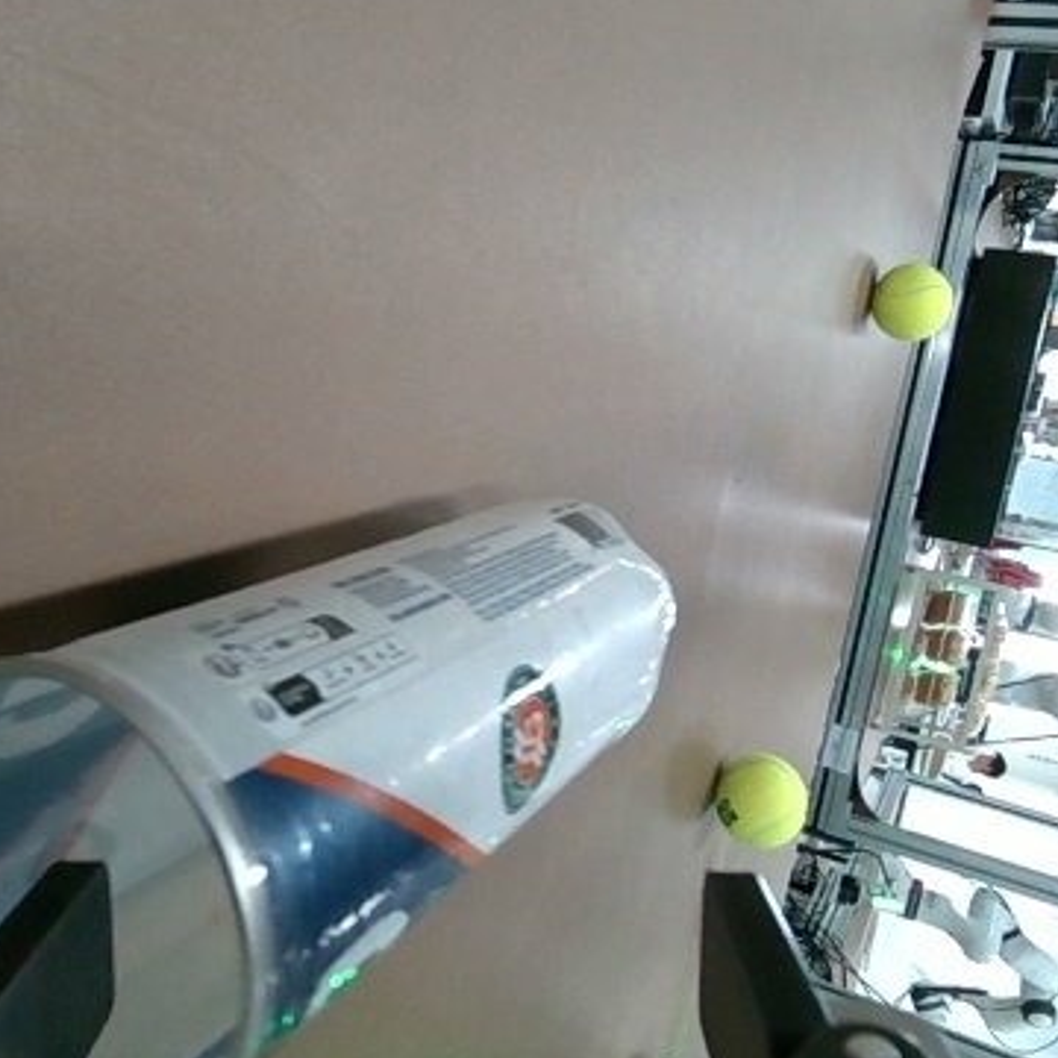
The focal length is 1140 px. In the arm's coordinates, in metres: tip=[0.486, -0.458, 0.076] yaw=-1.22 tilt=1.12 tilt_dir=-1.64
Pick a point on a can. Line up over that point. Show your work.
Can: at (283, 759)
Going straight down, the gripper lands at: (309, 905)
Offset right in the picture ≈ 0.010 m (measured parallel to the ground, though from here the point appears left of the landing spot)
Offset up in the picture ≈ 0.016 m
Picture right, in the arm's axes = (cos(yaw), sin(yaw)) = (cos(-1.22), sin(-1.22)) = (0.344, -0.939)
Picture up, in the arm's axes = (-sin(yaw), cos(yaw)) = (0.939, 0.344)
Move = offset right * picture right + offset up * picture up = 0.010 * (0.344, -0.939) + 0.016 * (0.939, 0.344) = (0.018, -0.004) m
Goal = tip + move = (0.486, -0.458) + (0.018, -0.004) = (0.504, -0.462) m
Length of the move = sqrt(0.018^2 + (-0.004)^2) = 0.018 m
Lined up already (within 0.02 m)? 0.018 < 0.02, so yes
